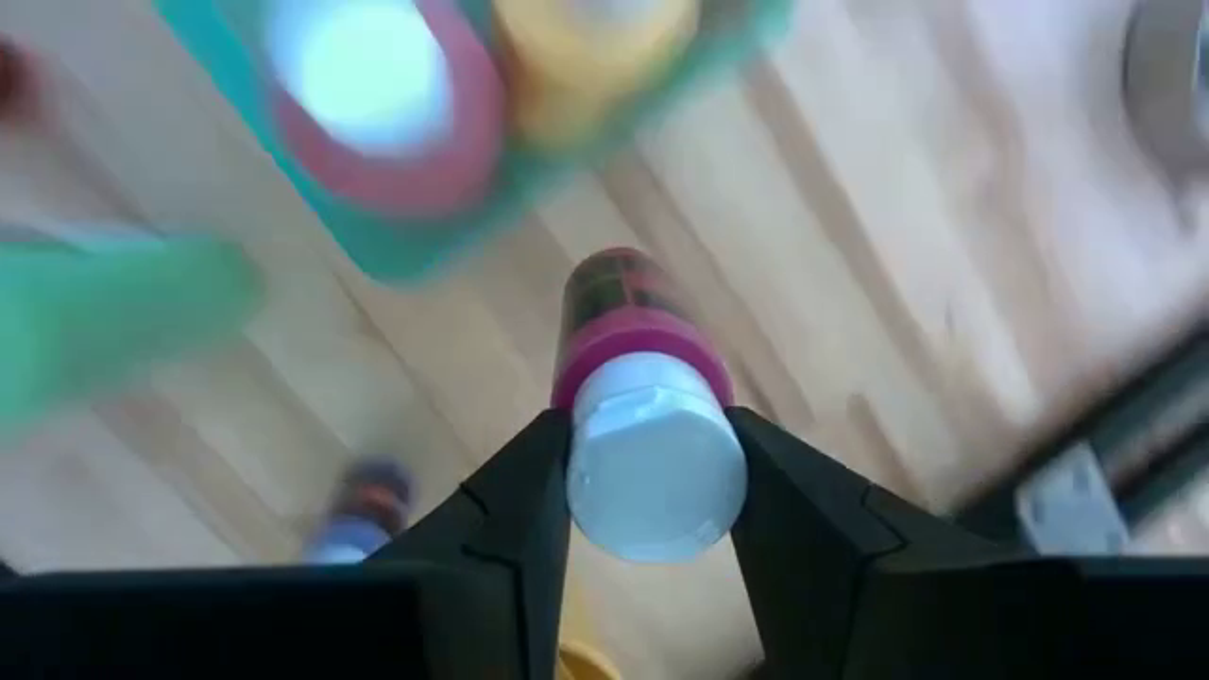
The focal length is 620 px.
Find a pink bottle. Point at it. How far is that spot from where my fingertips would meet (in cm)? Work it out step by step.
Where the fingertips would meet: at (661, 440), depth: about 10.9 cm
Pink bottle: at (388, 91), depth: about 10.9 cm
Forward = object depth - fingertip depth = 10.9 - 10.9 = 0.0 cm
Right of the fingertips: about -4.9 cm
Down from the fingertips: about -6.2 cm
Straight-line distance = sqrt(forward^2 + right^2 + down^2) = sqrt(0.0^2 + (-4.9)^2 + (-6.2)^2) = 7.9 cm
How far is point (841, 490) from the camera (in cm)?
7.4
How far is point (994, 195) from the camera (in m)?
0.317
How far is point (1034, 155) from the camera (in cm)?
31.8
